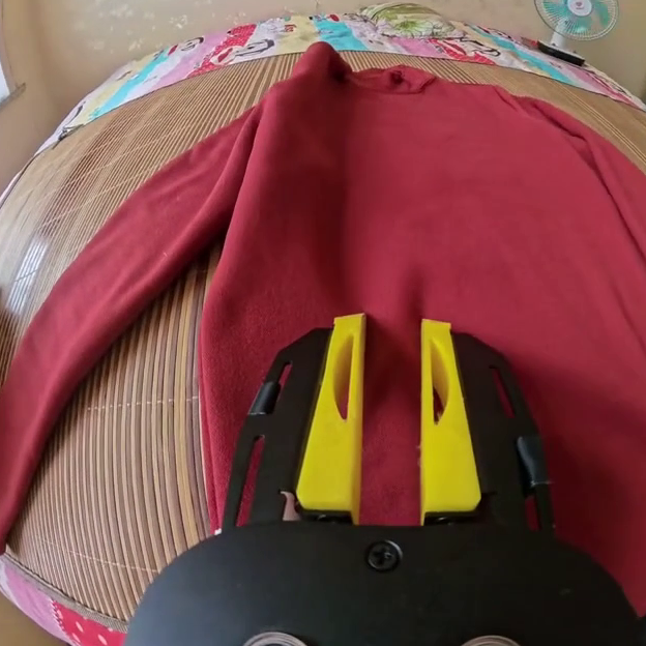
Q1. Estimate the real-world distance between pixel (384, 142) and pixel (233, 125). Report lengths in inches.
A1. 9.4

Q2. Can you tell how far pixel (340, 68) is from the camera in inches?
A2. 17.5

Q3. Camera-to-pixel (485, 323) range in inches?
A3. 8.6

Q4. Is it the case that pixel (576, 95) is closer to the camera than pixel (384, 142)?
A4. No

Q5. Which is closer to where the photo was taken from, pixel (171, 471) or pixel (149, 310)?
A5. pixel (171, 471)

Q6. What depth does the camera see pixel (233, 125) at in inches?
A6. 15.6

